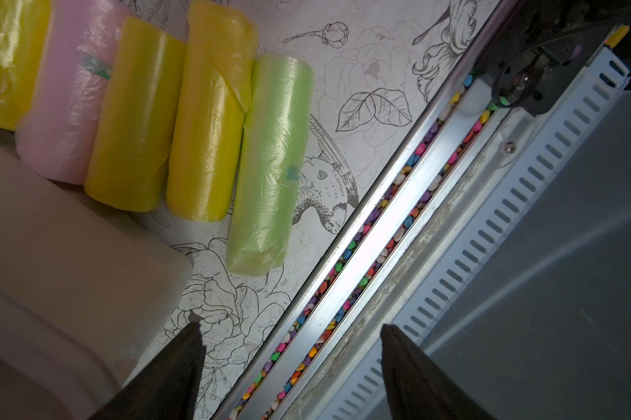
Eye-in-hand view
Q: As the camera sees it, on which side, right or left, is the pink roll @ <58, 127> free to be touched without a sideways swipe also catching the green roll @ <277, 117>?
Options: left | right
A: left
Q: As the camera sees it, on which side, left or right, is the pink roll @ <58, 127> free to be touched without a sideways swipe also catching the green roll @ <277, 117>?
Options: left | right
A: left
